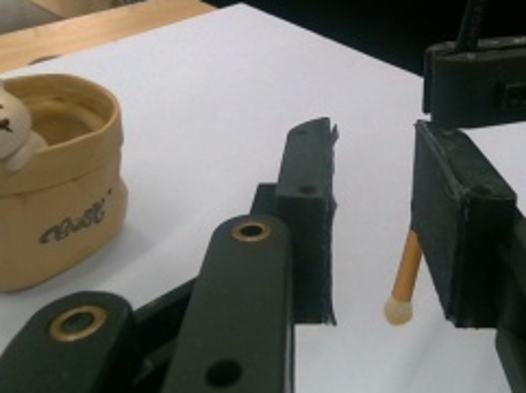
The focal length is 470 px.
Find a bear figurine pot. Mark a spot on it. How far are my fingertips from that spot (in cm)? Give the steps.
Where the fingertips would meet: at (365, 185), depth ≈ 11.4 cm
Bear figurine pot: at (33, 203), depth ≈ 20.2 cm
Ahead = object depth - fingertip depth = 20.2 - 11.4 = 8.8 cm
Right of the fingertips ≈ -13.5 cm
Down from the fingertips ≈ 1.3 cm
Total distance = √(ahead² + right² + down²) = √(8.8² + (-13.5)² + 1.3²) = 16.2 cm
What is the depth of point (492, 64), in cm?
14.4
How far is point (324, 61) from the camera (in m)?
0.507
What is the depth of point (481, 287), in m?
0.081
